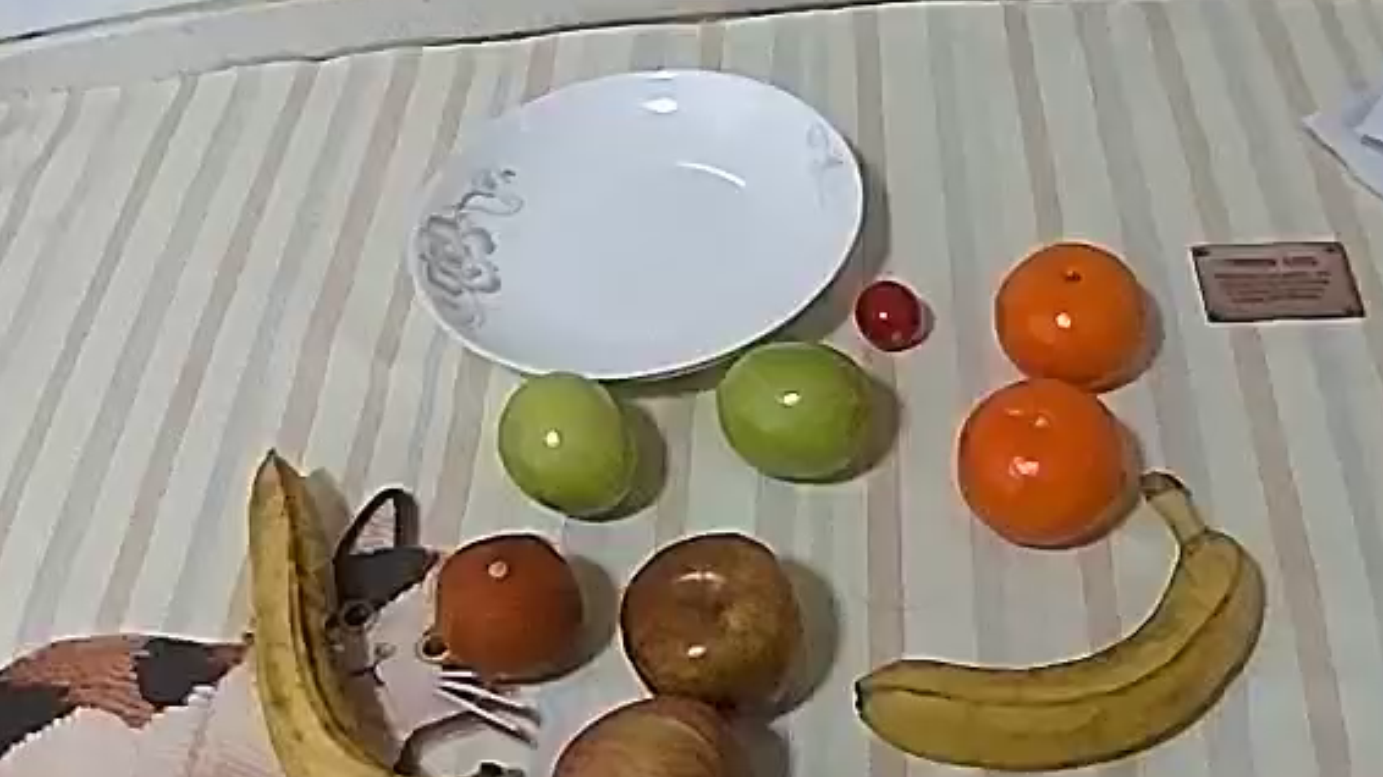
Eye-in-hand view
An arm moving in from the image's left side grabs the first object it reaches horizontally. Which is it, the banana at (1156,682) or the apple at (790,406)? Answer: the apple
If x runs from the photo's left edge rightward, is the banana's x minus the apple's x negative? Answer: no
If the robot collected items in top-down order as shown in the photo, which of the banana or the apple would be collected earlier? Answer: the apple
